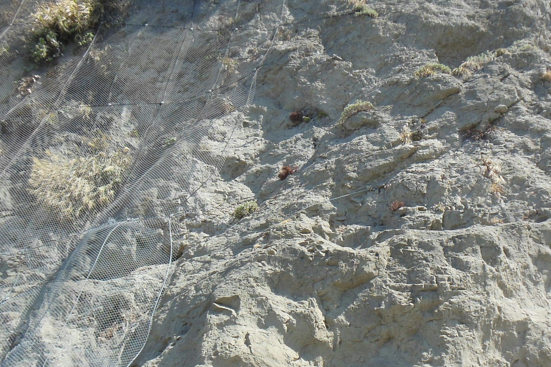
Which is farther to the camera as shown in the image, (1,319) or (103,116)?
(103,116)

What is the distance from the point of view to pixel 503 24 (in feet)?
28.8

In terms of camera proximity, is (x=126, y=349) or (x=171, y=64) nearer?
(x=126, y=349)

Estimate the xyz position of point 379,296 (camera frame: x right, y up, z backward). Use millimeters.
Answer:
(960, -1041, -5999)

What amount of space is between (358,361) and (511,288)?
158 cm

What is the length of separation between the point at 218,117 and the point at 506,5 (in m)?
4.32

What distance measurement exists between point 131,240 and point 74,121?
8.05ft

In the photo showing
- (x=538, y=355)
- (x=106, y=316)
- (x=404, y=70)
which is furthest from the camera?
(x=404, y=70)

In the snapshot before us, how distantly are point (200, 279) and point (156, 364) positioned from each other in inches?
39.4

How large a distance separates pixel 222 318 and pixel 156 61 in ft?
16.4

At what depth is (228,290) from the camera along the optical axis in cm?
619

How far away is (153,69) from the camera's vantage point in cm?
965

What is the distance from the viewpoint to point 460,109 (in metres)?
7.68

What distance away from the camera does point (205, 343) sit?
5.81 meters

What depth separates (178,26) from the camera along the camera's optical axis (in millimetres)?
10210

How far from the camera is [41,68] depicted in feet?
32.9

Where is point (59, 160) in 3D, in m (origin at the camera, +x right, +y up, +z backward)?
(-2.76, 0.30, -8.60)

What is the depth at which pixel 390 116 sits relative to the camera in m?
7.94

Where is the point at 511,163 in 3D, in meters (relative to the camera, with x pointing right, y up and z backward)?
(2.52, 0.21, -6.85)

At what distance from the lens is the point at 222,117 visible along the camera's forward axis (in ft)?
28.7

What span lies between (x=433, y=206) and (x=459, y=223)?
33 centimetres

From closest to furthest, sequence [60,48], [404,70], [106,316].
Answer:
[106,316], [404,70], [60,48]

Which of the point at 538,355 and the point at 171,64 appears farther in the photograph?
the point at 171,64
